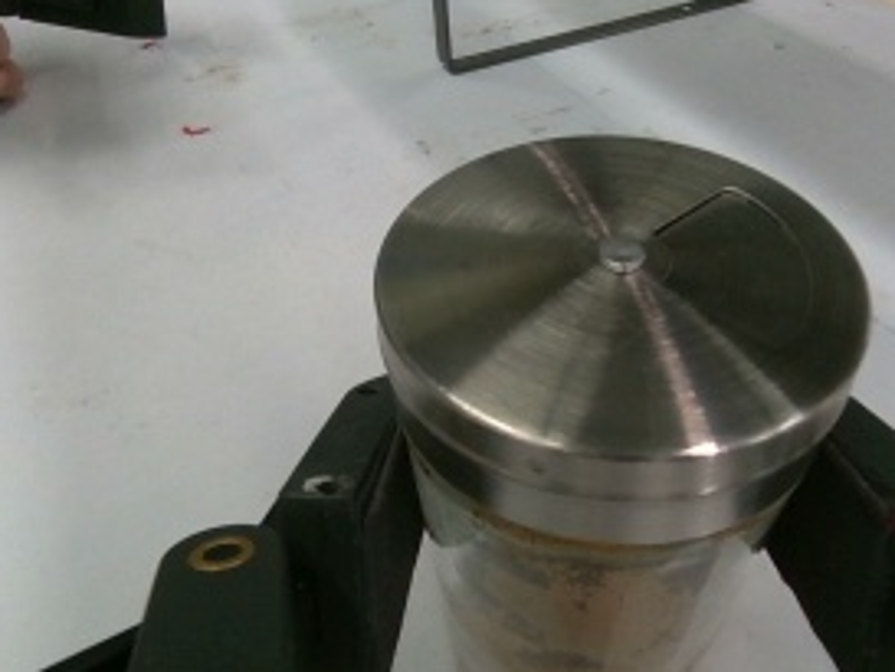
(1) Let me know whether the brushed steel lid exceeds 6 centimeters in width.
Solution: no
